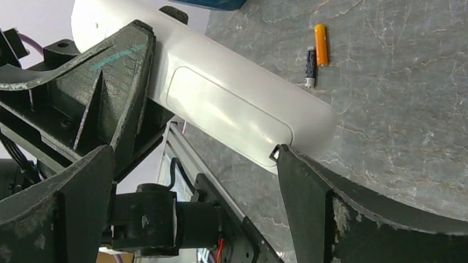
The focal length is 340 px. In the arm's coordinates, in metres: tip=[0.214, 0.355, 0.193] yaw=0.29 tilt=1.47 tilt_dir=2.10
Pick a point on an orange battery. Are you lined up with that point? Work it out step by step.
Orange battery: at (322, 59)
Spot straight below the gripper: (252, 160)
Error right in the picture: about -0.079 m (measured in the arm's xy plane; from this camera angle, the point appears right of the landing spot)
Error up in the picture: about 0.138 m
Picture right, in the arm's axes = (cos(yaw), sin(yaw)) = (cos(0.29), sin(0.29)) = (0.958, 0.286)
Picture up, in the arm's axes = (-sin(yaw), cos(yaw)) = (-0.286, 0.958)
Move = error right * picture right + error up * picture up = -0.079 * (0.958, 0.286) + 0.138 * (-0.286, 0.958) = (-0.115, 0.110) m
Goal = tip + move = (0.214, 0.355) + (-0.115, 0.110) = (0.099, 0.465) m
Length of the move = sqrt((-0.115)^2 + 0.110^2) = 0.159 m
Lined up (within 0.02 m)? 0.159 >= 0.02, so no
